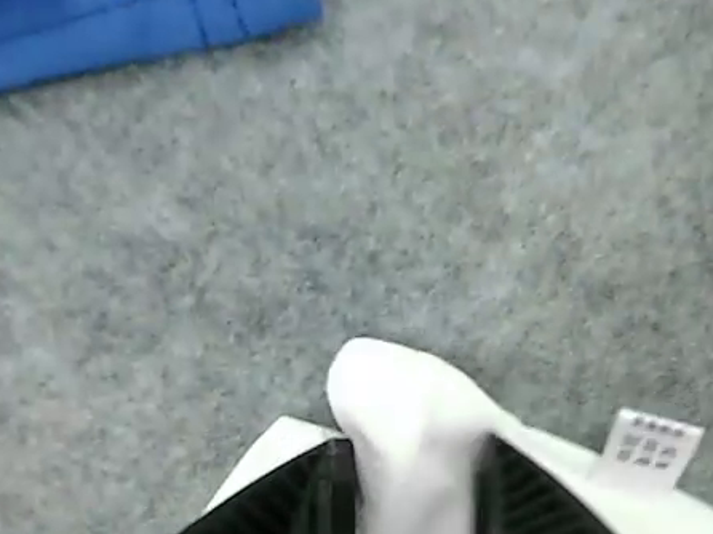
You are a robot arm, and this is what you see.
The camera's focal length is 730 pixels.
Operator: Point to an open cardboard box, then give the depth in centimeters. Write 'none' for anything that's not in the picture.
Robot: none
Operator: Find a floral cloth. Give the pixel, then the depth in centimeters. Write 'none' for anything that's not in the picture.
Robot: none
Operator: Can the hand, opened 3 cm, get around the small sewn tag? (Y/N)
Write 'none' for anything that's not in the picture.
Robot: Y
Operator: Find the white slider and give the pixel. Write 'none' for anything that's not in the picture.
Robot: none
